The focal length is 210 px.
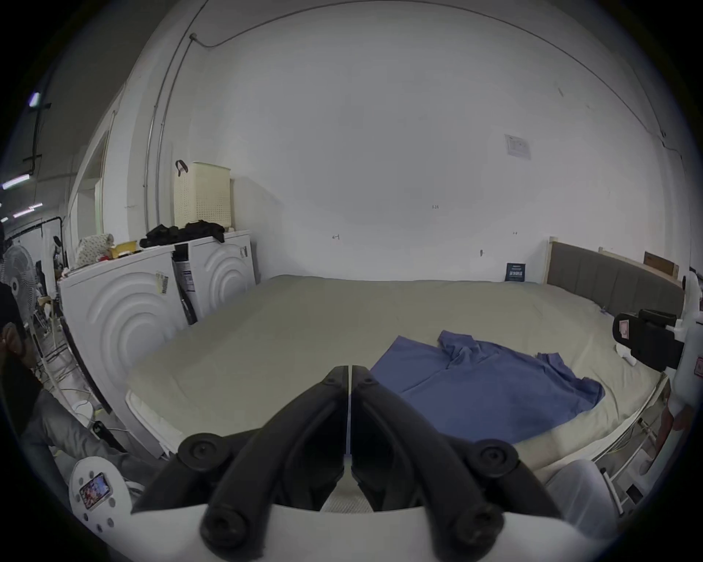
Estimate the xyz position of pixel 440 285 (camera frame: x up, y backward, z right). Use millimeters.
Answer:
(-19, -1142, 514)

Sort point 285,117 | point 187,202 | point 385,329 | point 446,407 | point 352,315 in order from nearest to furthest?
point 446,407, point 385,329, point 352,315, point 187,202, point 285,117

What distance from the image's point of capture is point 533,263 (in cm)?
115.4

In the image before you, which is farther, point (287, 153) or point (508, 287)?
point (287, 153)

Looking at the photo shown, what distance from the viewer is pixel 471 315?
74.7 cm

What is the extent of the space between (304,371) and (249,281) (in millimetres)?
1034

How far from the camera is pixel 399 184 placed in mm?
1190

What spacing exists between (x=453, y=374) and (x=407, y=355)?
0.139m

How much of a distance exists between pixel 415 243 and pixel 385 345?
2.829ft

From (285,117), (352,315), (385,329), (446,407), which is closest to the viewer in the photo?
(446,407)

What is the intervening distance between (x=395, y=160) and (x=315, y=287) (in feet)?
3.048

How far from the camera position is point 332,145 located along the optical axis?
1176mm

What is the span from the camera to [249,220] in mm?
1405

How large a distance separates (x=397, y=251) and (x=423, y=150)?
688 mm

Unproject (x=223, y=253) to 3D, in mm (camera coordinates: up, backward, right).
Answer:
(164, -1040, -737)

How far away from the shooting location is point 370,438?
0.240 feet

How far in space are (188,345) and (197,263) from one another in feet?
1.534

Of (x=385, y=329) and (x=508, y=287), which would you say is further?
(x=508, y=287)

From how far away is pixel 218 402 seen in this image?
36.2 cm

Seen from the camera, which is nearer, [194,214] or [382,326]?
[382,326]

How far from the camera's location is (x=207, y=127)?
1.201 m

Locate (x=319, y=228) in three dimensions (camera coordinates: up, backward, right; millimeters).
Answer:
(355, -1347, -217)

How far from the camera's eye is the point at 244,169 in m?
1.296
